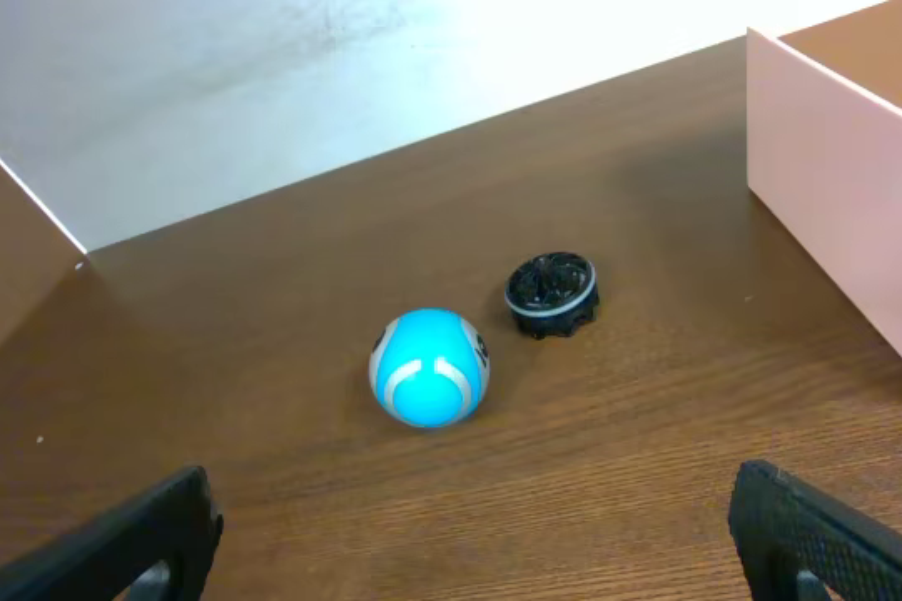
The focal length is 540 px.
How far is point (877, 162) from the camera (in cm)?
20.9
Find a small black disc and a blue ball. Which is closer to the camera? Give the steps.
Small black disc: at (552, 292), depth ~ 30.4 cm
Blue ball: at (430, 368), depth ~ 25.0 cm
Compare the depths: 25.0 < 30.4
Answer: blue ball
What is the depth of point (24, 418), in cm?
42.6
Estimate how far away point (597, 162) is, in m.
0.43
